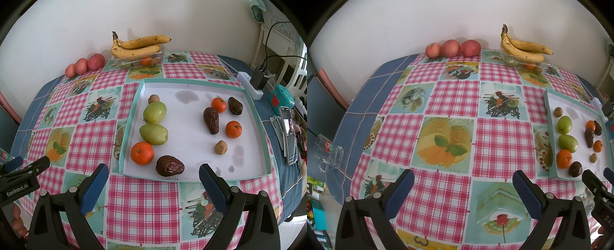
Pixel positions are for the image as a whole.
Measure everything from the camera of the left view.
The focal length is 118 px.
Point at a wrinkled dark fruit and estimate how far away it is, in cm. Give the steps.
Pixel: (169, 168)
Edge pixels: (155, 168), (182, 162)
Size in pixels = √((182 − 155)² + (168 − 162)²) = 28 px
Actual size ≈ 4.4 cm
Depth = focal length × actual size / size in pixels = 118 × 4.4 / 28 = 18.5 cm
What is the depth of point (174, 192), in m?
0.18
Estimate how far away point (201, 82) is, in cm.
26.7
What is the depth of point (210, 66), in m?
0.36
